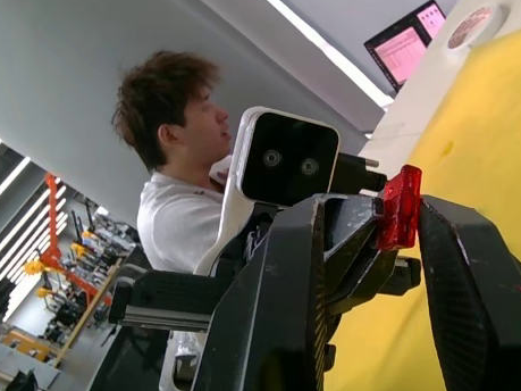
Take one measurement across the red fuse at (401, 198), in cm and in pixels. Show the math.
Physical size ≈ 1.9 cm
Opposite edges: (395, 250), (405, 166)
Size in pixels = √((405 - 395)² + (250 - 166)²) = 85 px
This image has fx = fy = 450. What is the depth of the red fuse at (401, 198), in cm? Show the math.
Depth = focal length × physical size / size in pixels = 450 × 1.9 / 85 = 10.1 cm
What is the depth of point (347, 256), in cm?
11.0
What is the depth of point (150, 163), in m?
0.918
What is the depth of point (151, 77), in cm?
88.4
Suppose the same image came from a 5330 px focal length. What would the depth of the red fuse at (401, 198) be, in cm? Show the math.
Depth = focal length × physical size / size in pixels = 5330 × 1.9 / 85 = 119.1 cm
